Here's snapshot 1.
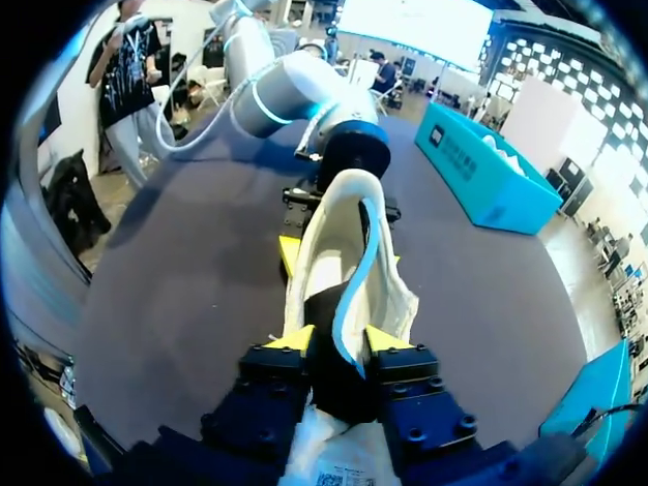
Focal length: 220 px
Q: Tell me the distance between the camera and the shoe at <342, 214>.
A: 18.5 centimeters
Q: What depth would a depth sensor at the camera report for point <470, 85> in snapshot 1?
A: 411.4 centimeters
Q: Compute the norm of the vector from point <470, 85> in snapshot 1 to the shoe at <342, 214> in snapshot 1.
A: 752.1 centimeters
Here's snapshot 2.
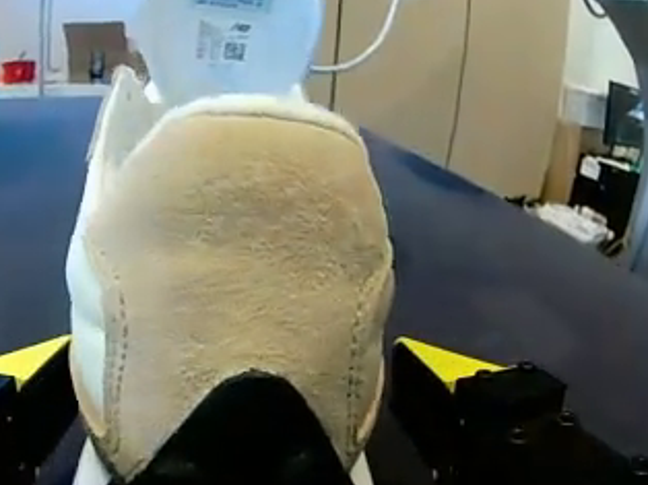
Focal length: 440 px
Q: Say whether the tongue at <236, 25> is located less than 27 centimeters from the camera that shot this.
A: Yes
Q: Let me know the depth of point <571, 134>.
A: 251.7 centimeters
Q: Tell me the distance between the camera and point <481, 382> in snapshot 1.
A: 16.8 centimeters
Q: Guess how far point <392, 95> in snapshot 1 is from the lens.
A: 352.9 centimeters
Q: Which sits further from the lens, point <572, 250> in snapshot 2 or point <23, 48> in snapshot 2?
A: Point <23, 48> in snapshot 2
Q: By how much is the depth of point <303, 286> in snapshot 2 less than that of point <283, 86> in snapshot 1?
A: 17.4 centimeters
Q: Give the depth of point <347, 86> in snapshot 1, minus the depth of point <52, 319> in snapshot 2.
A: 11.2 centimeters
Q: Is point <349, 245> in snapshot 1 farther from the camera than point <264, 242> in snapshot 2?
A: Yes
